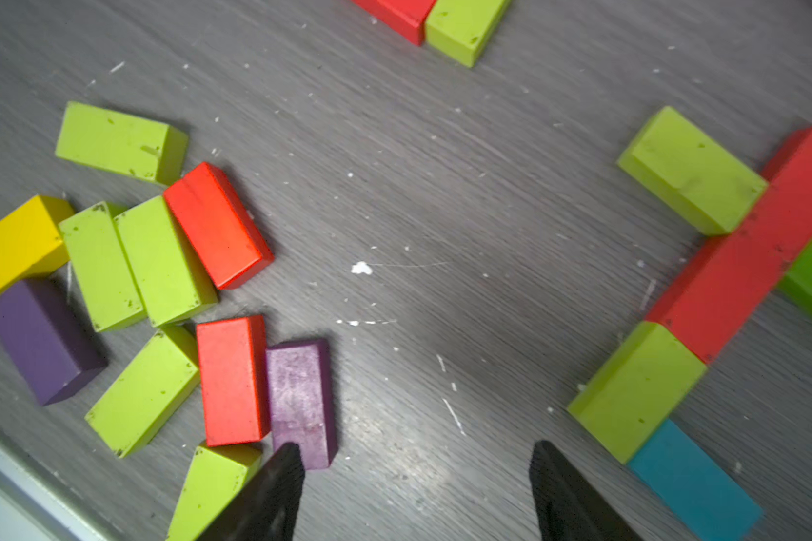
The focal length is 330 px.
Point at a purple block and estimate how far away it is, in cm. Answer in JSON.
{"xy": [301, 396], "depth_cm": 16.3}
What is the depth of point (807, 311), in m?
0.160
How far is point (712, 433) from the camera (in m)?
0.162
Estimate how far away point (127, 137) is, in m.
0.174
